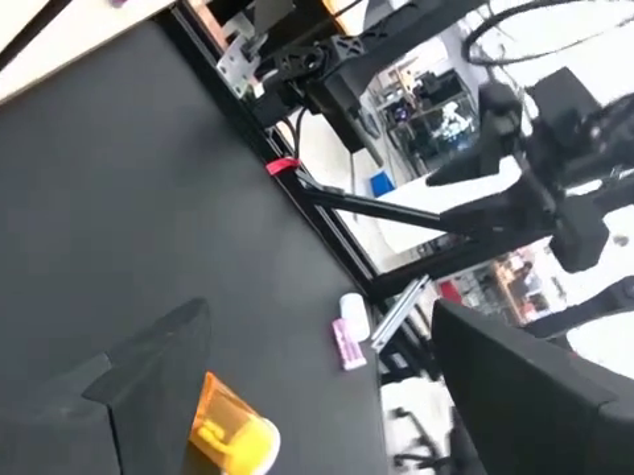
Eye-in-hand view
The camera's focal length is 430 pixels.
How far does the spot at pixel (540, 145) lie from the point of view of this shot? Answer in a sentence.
The distance from the camera to the spot at pixel (540, 145) is 0.357 m.
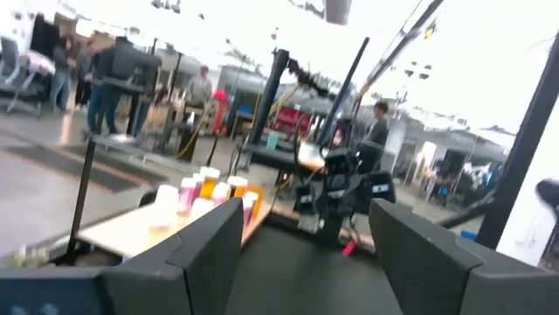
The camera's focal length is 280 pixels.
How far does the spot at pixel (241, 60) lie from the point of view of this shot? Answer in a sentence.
The distance from the camera to the spot at pixel (241, 60) is 4.363 m.
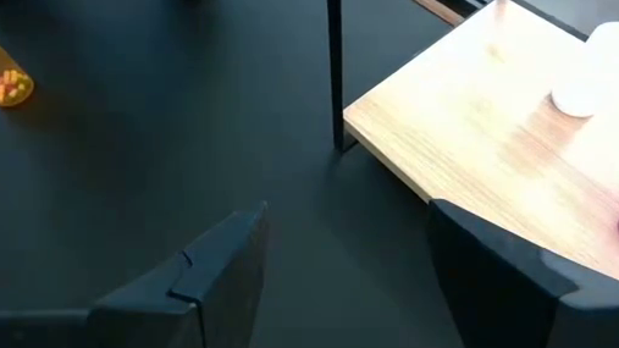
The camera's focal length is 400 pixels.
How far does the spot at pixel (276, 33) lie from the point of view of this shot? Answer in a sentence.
The distance from the camera to the spot at pixel (276, 33) is 0.406 m.
